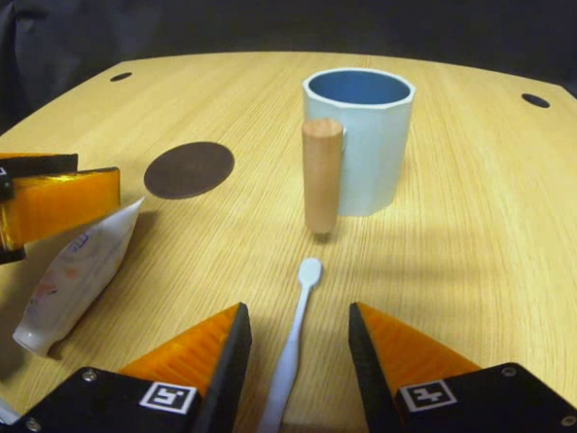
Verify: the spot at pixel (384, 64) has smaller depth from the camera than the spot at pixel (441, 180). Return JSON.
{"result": false}
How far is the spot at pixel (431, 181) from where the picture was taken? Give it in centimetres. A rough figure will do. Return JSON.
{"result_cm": 22}
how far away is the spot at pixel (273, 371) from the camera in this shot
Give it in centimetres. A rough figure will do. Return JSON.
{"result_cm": 13}
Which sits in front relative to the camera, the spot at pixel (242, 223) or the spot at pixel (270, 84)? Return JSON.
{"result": "spot at pixel (242, 223)"}
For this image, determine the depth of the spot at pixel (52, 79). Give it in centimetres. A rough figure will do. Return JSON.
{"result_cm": 60}
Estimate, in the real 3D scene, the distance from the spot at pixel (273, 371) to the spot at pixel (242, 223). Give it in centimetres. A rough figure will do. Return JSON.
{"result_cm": 11}
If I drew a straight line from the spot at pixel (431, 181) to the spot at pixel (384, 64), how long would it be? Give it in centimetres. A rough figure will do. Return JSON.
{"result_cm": 33}
